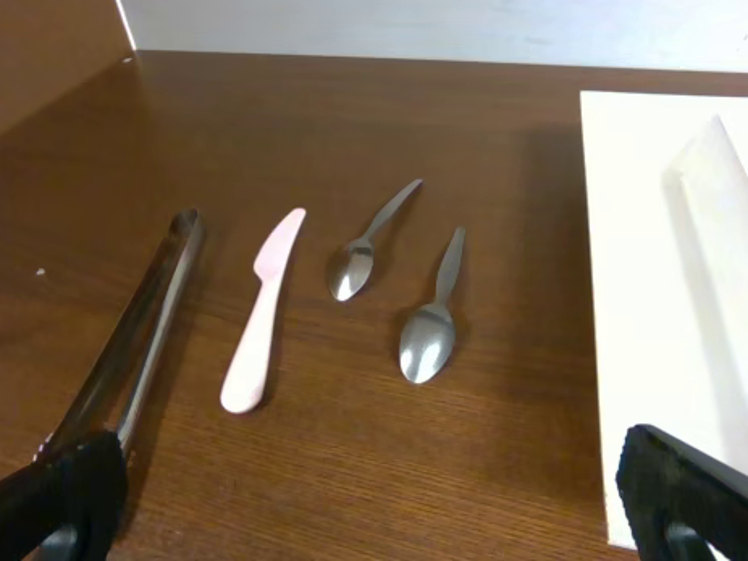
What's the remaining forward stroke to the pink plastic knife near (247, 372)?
154 millimeters
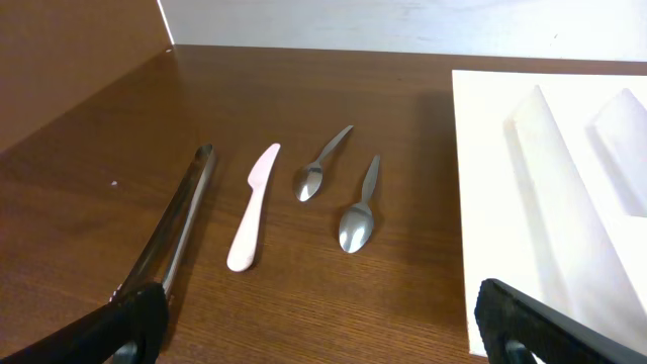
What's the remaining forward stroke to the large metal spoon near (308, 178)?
223 millimeters
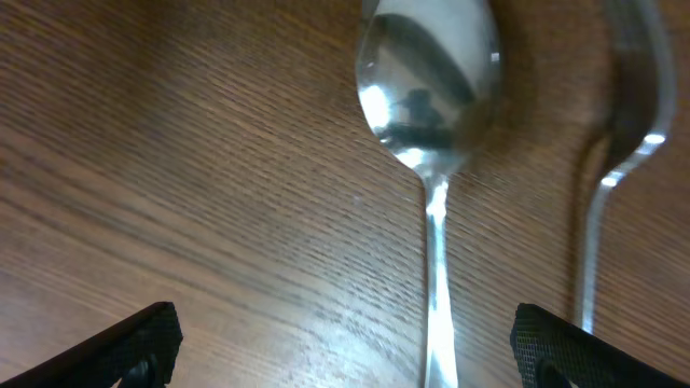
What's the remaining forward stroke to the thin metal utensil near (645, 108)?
44 millimeters
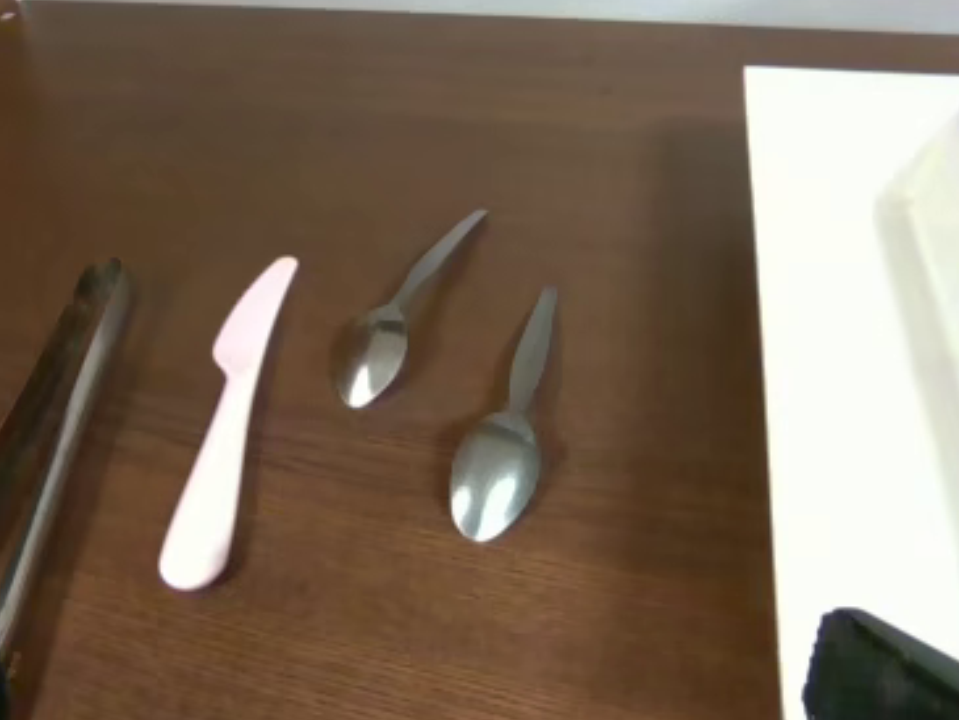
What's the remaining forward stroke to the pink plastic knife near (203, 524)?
154 millimeters
